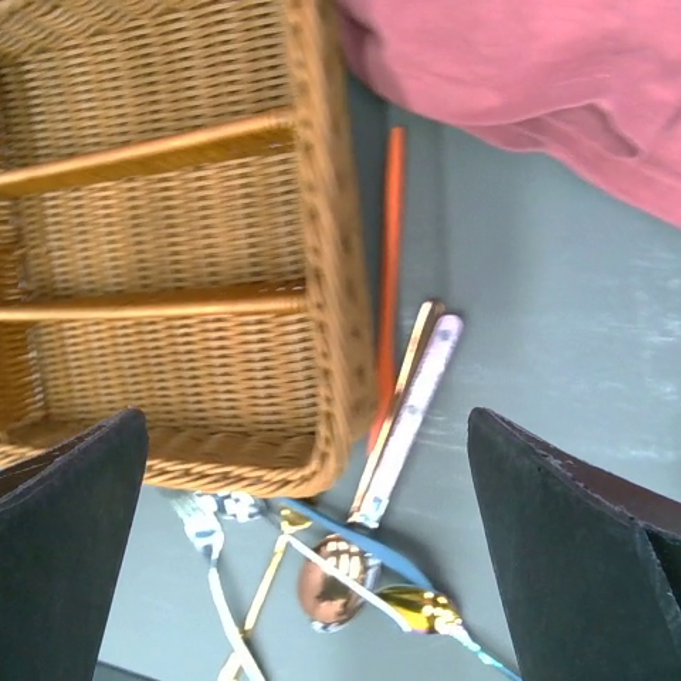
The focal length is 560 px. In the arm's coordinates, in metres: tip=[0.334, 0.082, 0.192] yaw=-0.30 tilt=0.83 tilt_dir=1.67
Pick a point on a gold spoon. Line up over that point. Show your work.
Gold spoon: pixel (294, 521)
Going straight down, the gripper lands at: (431, 347)
Error right in the picture ≈ -0.088 m
Error up in the picture ≈ -0.121 m
Picture right, in the arm's axes = (cos(yaw), sin(yaw)) = (cos(-0.30), sin(-0.30)) = (0.955, -0.296)
Picture up, in the arm's axes = (-sin(yaw), cos(yaw)) = (0.296, 0.955)
Move = error right × picture right + error up × picture up = -0.088 × (0.955, -0.296) + (-0.121) × (0.296, 0.955) = (-0.120, -0.090) m
New position = tip + move = (0.334, 0.082) + (-0.120, -0.090) = (0.214, -0.008) m
Distance to move = √((-0.120)² + (-0.090)²) = 0.150 m
Lined up before moving (within 0.02 m)? 0.150 ≥ 0.02, so no
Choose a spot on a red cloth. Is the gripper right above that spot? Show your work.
Red cloth: pixel (647, 92)
Going straight down, the gripper lands at: (431, 347)
Error right in the picture ≈ 0.094 m
Error up in the picture ≈ 0.118 m
Picture right, in the arm's axes = (cos(yaw), sin(yaw)) = (cos(-0.30), sin(-0.30)) = (0.955, -0.296)
Picture up, in the arm's axes = (-sin(yaw), cos(yaw)) = (0.296, 0.955)
Move = error right × picture right + error up × picture up = 0.094 × (0.955, -0.296) + 0.118 × (0.296, 0.955) = (0.125, 0.085) m
New position = tip + move = (0.334, 0.082) + (0.125, 0.085) = (0.459, 0.167) m
Distance to move = √(0.125² + 0.085²) = 0.151 m
Lined up (within 0.02 m)? 0.151 ≥ 0.02, so no
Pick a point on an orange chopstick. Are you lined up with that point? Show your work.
Orange chopstick: pixel (395, 180)
Going straight down, the gripper lands at: (431, 347)
Error right in the picture ≈ -0.022 m
Error up in the picture ≈ 0.091 m
Picture right, in the arm's axes = (cos(yaw), sin(yaw)) = (cos(-0.30), sin(-0.30)) = (0.955, -0.296)
Picture up, in the arm's axes = (-sin(yaw), cos(yaw)) = (0.296, 0.955)
Move = error right × picture right + error up × picture up = -0.022 × (0.955, -0.296) + 0.091 × (0.296, 0.955) = (0.006, 0.093) m
New position = tip + move = (0.334, 0.082) + (0.006, 0.093) = (0.340, 0.175) m
Distance to move = √(0.006² + 0.093²) = 0.093 m
Lined up (within 0.02 m)? 0.093 ≥ 0.02, so no
